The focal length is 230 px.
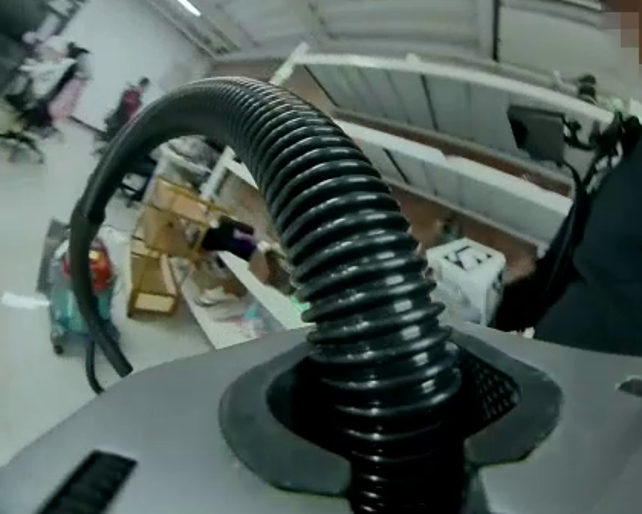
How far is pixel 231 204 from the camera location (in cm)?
250.0

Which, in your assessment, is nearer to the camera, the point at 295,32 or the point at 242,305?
the point at 242,305

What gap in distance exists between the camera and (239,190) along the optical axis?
2447 mm

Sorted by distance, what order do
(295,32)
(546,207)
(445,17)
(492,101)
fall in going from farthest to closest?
(295,32) → (445,17) → (492,101) → (546,207)

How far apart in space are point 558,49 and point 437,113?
36.01 inches

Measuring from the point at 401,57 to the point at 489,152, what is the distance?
1.30m

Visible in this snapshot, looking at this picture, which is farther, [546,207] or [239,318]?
[239,318]

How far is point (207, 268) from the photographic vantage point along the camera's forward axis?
5.075 ft

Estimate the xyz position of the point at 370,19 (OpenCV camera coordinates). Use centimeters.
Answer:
(32.3, -231.5, 152.6)

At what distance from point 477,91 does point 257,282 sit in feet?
4.51

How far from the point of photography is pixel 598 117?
0.34 m

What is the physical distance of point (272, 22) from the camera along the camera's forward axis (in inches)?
93.84

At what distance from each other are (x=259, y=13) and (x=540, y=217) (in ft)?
13.52

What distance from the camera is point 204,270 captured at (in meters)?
1.52

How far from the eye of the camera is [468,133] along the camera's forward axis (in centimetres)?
105.8

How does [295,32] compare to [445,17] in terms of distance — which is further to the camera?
[295,32]

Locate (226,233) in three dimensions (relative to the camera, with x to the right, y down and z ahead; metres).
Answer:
(-0.587, -0.132, 1.473)

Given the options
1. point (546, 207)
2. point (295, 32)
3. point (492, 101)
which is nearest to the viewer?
point (546, 207)

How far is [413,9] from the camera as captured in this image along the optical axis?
116.0 centimetres

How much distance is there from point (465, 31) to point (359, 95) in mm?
1114

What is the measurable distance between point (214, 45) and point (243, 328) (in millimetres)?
5500

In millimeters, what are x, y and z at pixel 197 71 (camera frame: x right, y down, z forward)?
(-3070, -3883, 4177)

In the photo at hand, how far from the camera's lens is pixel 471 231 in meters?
1.16
